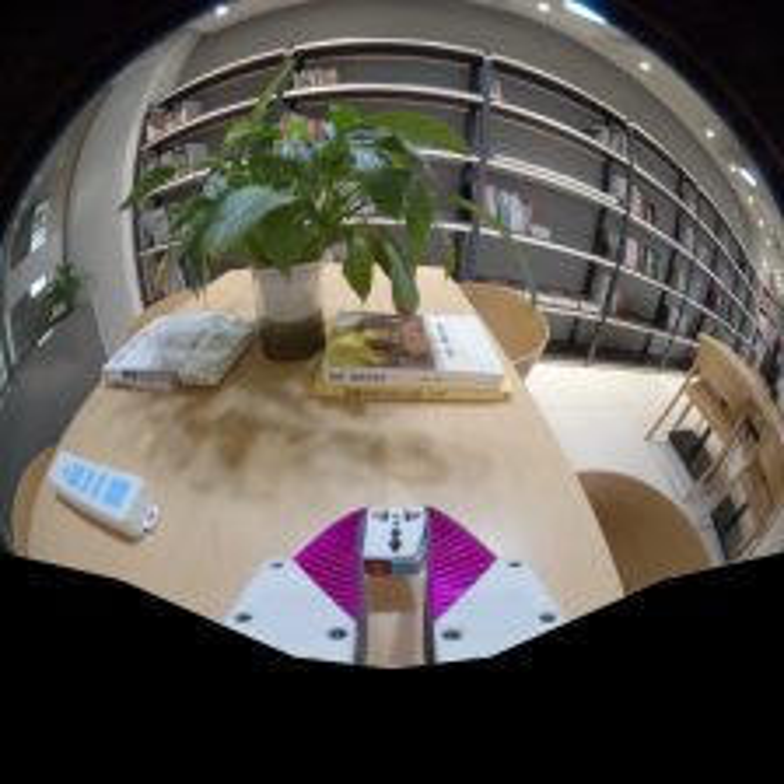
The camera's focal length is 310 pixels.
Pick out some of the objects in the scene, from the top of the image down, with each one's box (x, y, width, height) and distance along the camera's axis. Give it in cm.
- wooden chair: [458, 284, 92, 94], 71.1 cm
- wooden chair: [126, 290, 66, 50], 68.9 cm
- book: [322, 312, 182, 76], 35.9 cm
- book: [102, 312, 157, 76], 36.3 cm
- book: [312, 368, 202, 34], 34.3 cm

